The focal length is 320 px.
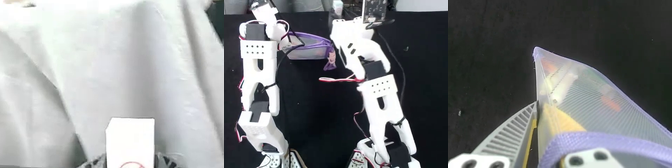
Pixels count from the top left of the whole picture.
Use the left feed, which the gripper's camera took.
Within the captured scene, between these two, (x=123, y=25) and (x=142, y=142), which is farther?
(x=123, y=25)

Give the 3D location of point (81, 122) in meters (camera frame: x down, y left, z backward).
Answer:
(0.067, 0.052, -0.554)

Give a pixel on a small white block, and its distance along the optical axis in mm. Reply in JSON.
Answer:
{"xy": [131, 146], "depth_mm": 117}

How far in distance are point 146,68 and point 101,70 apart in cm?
7.4

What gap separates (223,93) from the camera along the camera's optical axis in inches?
20.94

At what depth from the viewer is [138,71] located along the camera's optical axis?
0.529m

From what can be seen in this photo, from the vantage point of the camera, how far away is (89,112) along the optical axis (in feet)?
1.800

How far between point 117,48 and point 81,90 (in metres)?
0.093

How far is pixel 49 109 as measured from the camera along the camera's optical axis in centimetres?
61.2

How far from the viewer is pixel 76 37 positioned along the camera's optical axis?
1.780ft

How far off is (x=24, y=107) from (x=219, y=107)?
0.356m

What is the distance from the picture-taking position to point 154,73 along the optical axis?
0.522 meters

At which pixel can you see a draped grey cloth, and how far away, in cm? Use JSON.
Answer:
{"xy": [106, 62], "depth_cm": 53.1}

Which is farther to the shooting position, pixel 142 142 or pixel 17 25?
pixel 17 25

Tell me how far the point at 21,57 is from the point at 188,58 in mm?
304

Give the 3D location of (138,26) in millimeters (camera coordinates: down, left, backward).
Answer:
(-90, -43, -511)

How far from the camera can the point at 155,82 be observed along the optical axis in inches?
20.76

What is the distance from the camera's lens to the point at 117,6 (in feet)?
1.679

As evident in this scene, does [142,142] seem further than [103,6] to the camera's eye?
No
